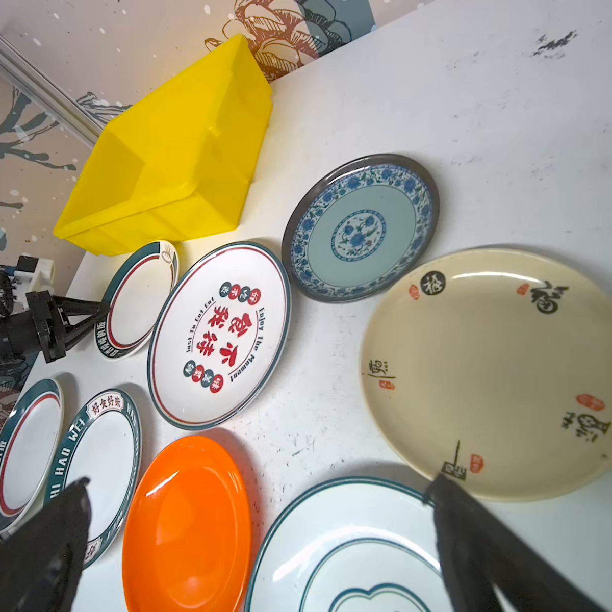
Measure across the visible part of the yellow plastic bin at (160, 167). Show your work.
Physical size ≈ 38.4 cm
Opposite edges: (73, 242), (271, 106)
Apparent size = √((271 − 73)² + (242 − 106)²) = 240 px
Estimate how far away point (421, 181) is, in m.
0.303
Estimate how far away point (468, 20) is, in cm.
36.2
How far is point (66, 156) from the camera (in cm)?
77.3
